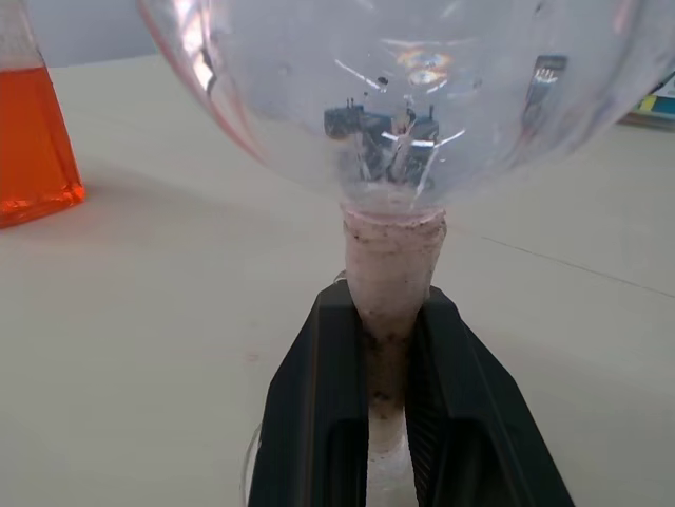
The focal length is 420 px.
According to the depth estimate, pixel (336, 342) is 66 mm from the camera.
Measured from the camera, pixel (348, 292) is 76 mm away.
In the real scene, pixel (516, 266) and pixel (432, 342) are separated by 130 mm, point to point.
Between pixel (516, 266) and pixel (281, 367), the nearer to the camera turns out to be pixel (281, 367).
